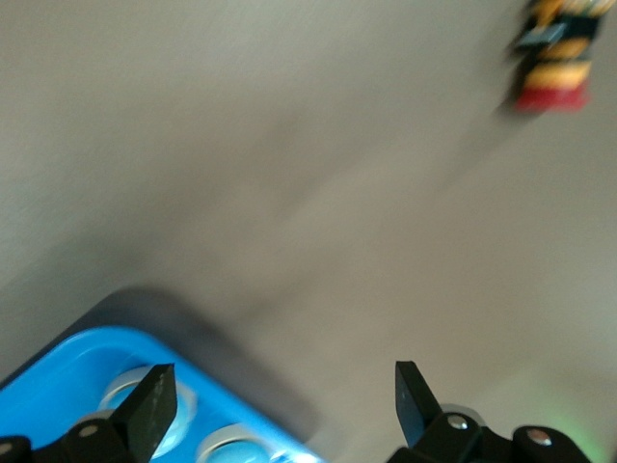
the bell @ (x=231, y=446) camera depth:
29.4cm.
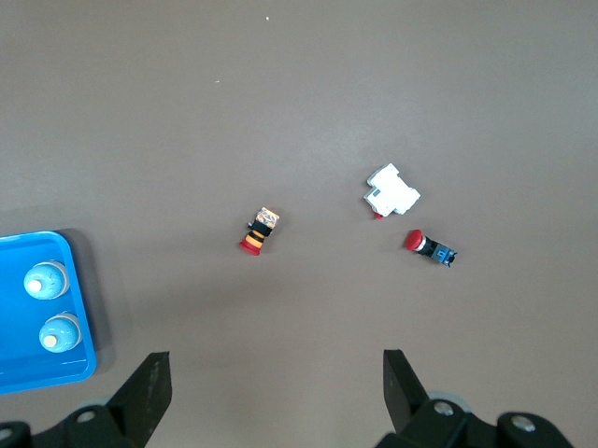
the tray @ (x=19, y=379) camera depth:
61.4cm.
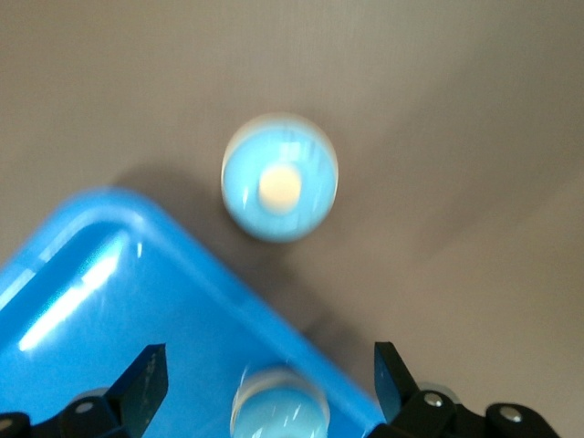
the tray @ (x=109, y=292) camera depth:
20.9cm.
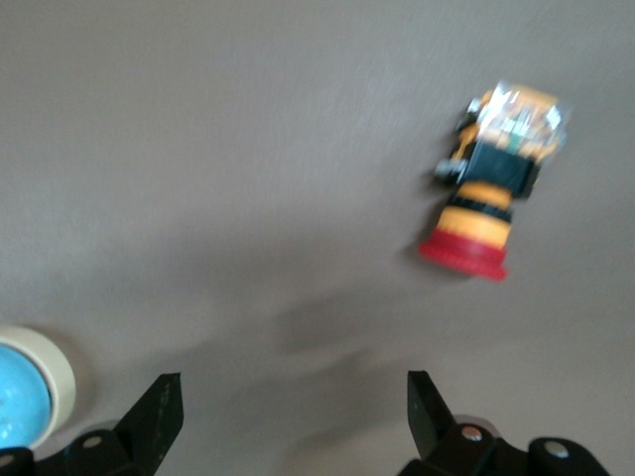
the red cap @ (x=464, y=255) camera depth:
15.4cm.
